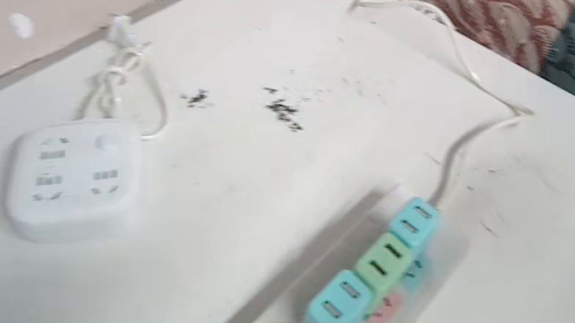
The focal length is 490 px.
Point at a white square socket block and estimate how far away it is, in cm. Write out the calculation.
Pixel: (75, 172)
Opposite edges: (8, 181), (139, 181)
Apparent size = 139 - 8 = 131 px
Actual size ~ 9.9 cm
Distance from the camera = focal length * actual size / apparent size = 490 * 9.9 / 131 = 37.0 cm
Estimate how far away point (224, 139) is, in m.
0.487
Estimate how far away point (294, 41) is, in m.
0.610
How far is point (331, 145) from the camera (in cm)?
50.1
